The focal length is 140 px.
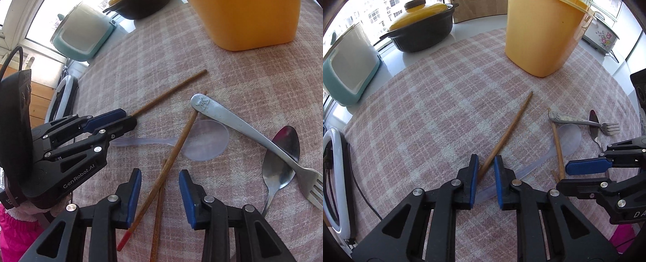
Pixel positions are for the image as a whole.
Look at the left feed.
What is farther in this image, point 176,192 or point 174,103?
point 174,103

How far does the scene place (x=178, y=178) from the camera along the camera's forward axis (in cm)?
12.6

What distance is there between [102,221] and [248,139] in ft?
0.391

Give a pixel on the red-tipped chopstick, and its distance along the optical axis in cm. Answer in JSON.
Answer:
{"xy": [174, 150], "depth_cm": 13.0}

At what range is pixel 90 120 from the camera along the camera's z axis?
150 millimetres

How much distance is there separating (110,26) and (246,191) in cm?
46.7

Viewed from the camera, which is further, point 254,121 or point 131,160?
point 131,160

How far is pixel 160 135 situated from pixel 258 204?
0.119 metres

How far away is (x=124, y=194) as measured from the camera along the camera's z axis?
3.25 inches

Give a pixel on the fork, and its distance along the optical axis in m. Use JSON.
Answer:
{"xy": [247, 127], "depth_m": 0.100}

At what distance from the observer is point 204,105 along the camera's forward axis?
118 mm

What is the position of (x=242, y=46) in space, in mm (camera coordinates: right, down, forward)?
(86, -90, 108)

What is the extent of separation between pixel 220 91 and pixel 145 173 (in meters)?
0.116

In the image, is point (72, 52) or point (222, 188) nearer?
point (222, 188)

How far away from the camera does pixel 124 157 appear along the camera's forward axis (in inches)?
6.65

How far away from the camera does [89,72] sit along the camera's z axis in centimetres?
30.4

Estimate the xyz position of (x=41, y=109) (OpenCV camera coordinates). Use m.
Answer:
(-0.482, -0.092, 0.403)

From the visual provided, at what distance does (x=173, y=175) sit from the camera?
13.0 centimetres

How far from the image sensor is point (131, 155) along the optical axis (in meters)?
0.164

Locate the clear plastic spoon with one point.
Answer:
(206, 143)

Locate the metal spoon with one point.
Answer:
(276, 173)
